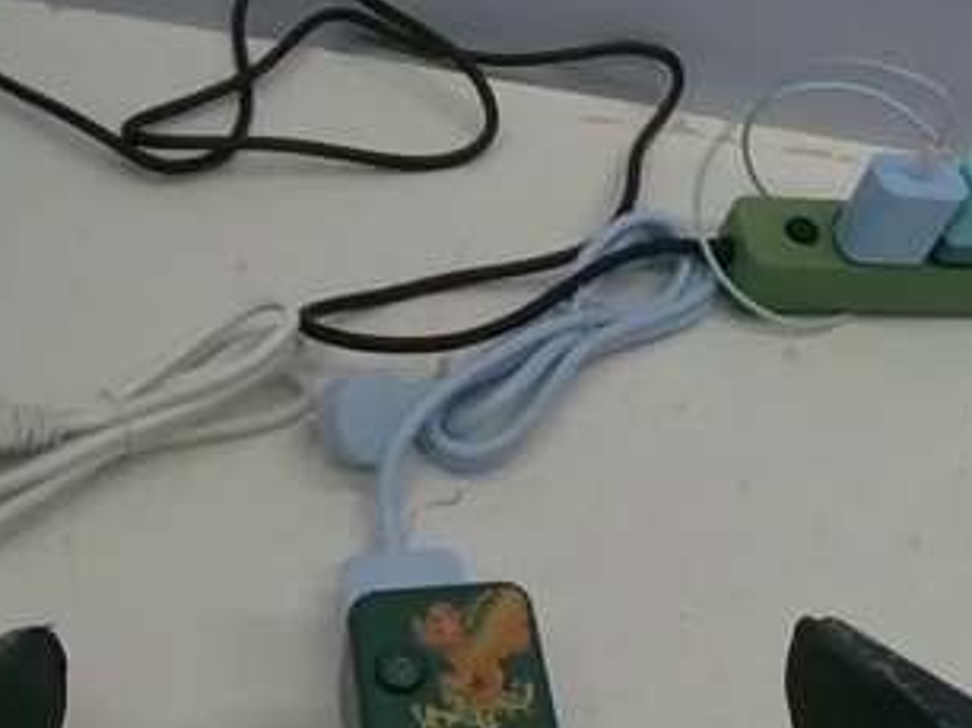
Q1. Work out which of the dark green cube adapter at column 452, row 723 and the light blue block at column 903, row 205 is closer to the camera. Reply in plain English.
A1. Between the dark green cube adapter at column 452, row 723 and the light blue block at column 903, row 205, the one closer to the camera is the dark green cube adapter.

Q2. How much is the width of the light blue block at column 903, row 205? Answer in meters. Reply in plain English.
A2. From the image, the width of the light blue block at column 903, row 205 is estimated at 0.044 m.

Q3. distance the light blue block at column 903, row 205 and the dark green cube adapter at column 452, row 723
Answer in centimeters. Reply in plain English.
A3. The light blue block at column 903, row 205 and the dark green cube adapter at column 452, row 723 sit about 32.1 cm from each other.

